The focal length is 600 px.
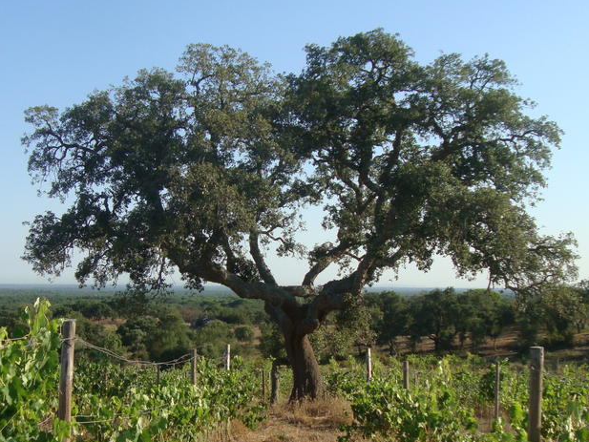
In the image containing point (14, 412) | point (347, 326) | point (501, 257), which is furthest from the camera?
point (347, 326)

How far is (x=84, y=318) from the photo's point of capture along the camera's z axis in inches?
1919

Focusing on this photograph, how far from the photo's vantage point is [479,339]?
44.8 m

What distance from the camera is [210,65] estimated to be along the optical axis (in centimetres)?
1372

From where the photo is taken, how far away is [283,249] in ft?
46.1

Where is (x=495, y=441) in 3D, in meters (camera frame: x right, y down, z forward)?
(1.31, 1.44, 3.96)

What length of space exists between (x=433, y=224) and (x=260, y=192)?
3487 millimetres

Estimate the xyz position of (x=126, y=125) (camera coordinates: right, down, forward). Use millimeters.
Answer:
(-3661, -2072, 13092)

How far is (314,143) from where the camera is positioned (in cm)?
1397

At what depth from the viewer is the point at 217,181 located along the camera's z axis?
11748 millimetres

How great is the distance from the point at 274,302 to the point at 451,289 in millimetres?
35877

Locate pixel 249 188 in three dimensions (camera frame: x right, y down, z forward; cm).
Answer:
(-92, -66, 1234)

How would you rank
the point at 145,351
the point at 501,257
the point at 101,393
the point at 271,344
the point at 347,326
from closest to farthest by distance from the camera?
the point at 101,393 < the point at 501,257 < the point at 347,326 < the point at 271,344 < the point at 145,351

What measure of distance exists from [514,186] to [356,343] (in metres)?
7.82

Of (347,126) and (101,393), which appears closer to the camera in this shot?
(101,393)

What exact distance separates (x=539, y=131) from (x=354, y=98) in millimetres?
3847

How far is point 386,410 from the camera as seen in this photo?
7.22 m

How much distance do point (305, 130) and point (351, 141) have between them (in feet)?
3.51

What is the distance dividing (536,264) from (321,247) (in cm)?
489

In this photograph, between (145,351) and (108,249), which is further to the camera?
(145,351)

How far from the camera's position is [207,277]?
1391 centimetres

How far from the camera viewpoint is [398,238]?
12799mm

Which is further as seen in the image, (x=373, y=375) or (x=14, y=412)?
(x=373, y=375)
